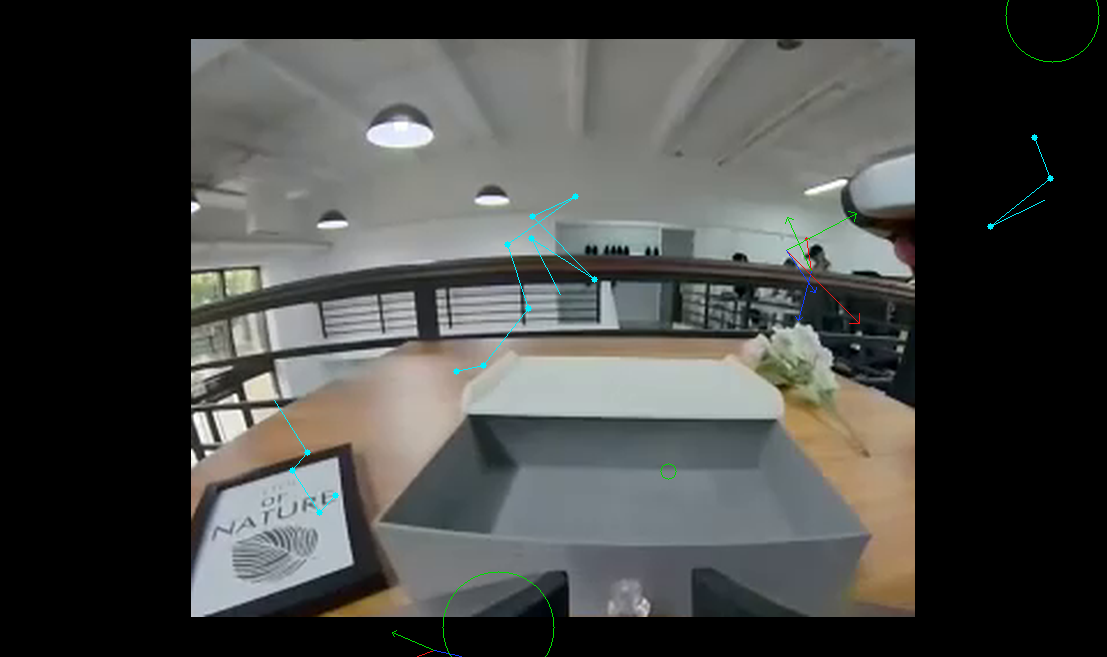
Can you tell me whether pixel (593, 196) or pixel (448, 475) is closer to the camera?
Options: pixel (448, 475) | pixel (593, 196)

pixel (448, 475)

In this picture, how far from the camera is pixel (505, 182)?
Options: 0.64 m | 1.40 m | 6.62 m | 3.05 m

6.62 m

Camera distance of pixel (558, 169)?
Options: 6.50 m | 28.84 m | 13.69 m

6.50 m

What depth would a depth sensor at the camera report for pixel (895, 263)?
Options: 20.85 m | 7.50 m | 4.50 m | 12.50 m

4.50 m

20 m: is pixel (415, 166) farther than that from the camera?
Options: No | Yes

No

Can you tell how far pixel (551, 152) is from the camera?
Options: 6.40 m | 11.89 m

6.40 m

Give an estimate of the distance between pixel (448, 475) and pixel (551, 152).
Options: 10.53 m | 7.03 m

7.03 m

